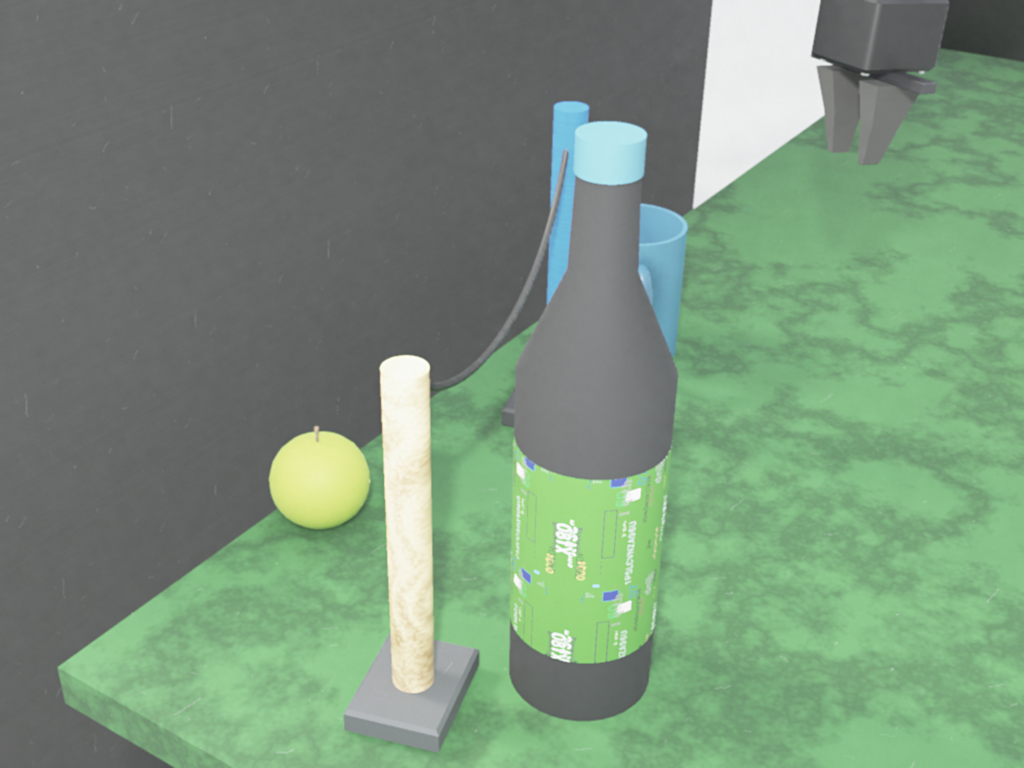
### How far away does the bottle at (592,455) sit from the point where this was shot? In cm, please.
The bottle at (592,455) sits about 57.0 centimetres away.

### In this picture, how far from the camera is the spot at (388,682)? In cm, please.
65.3 centimetres.

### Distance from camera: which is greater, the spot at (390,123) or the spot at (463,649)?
The spot at (390,123) sits farther back.

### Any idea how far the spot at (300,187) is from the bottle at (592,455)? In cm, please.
76.0 centimetres or so.

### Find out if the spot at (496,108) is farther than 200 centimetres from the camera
nope

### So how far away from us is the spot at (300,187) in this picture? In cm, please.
125.2 centimetres or so.

